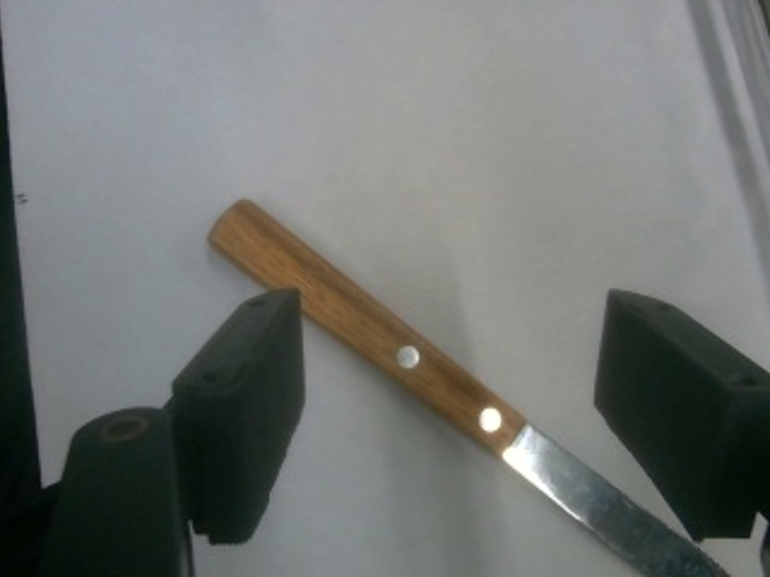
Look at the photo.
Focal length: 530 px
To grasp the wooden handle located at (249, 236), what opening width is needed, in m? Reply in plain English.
In reality, the wooden handle located at (249, 236) is 0.014 m wide.
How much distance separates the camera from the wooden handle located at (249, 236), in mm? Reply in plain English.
The wooden handle located at (249, 236) appears at a camera distance of 139 mm.
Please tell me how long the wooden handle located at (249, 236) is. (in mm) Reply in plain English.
Physically, the wooden handle located at (249, 236) is about 98 mm in length.
